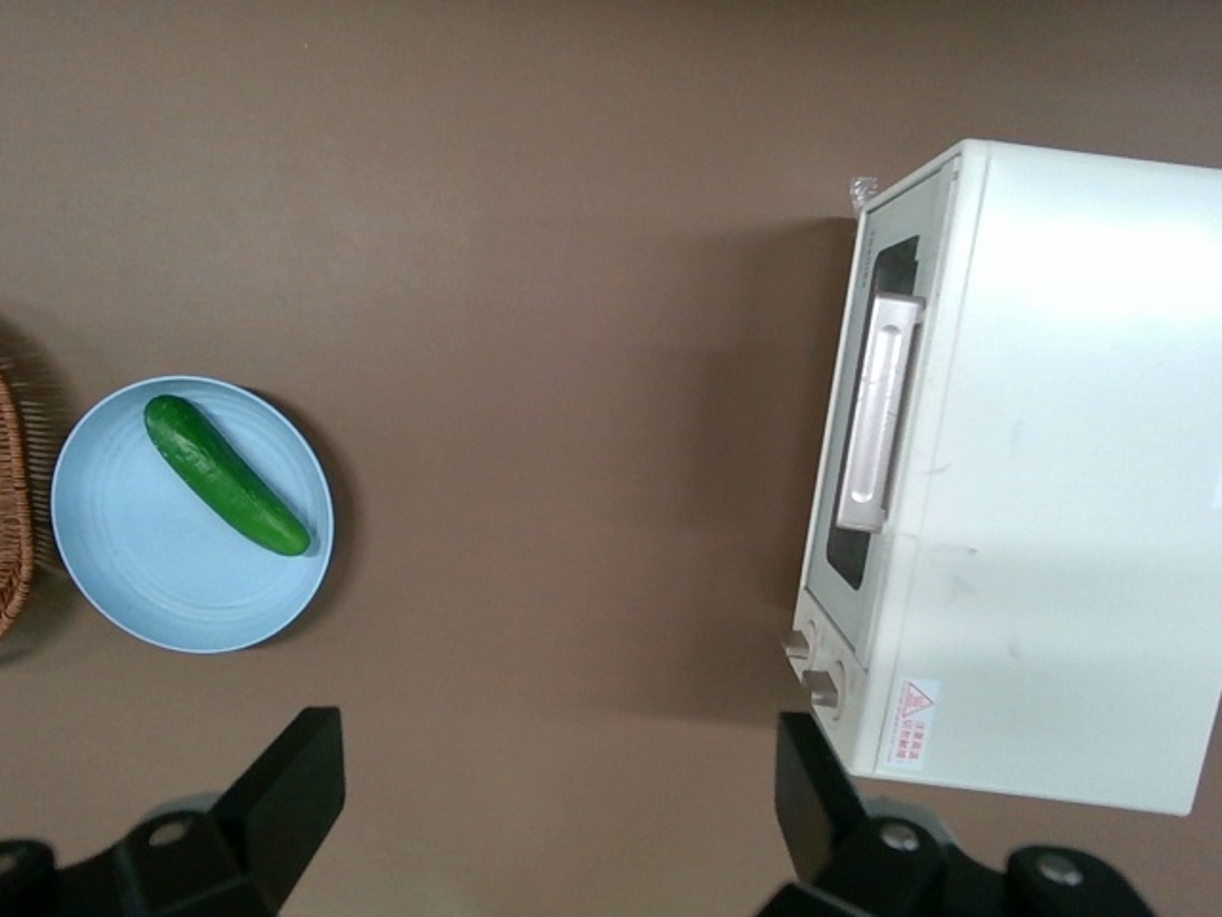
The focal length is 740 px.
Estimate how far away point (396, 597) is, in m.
0.617
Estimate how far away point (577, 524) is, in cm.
61.2
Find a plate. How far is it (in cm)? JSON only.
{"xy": [149, 554], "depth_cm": 60.2}
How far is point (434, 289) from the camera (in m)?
0.585
